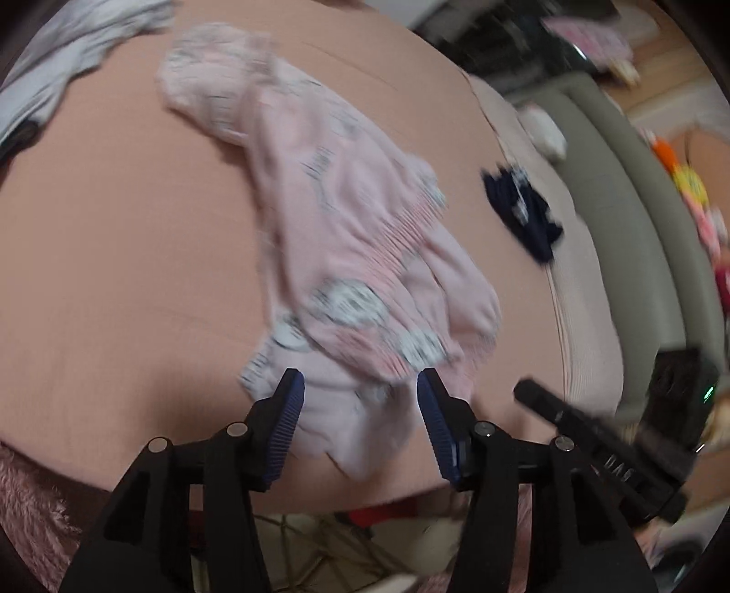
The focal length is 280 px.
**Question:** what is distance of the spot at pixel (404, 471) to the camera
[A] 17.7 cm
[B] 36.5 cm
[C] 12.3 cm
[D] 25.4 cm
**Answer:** [A] 17.7 cm

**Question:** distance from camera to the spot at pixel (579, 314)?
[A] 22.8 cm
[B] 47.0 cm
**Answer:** [B] 47.0 cm

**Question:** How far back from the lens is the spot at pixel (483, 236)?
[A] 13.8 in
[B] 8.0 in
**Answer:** [A] 13.8 in

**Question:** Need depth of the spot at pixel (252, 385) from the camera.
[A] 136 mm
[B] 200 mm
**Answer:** [A] 136 mm

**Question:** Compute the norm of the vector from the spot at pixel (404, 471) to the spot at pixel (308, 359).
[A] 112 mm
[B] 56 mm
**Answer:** [A] 112 mm

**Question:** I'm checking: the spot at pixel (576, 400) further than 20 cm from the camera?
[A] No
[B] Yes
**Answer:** [B] Yes

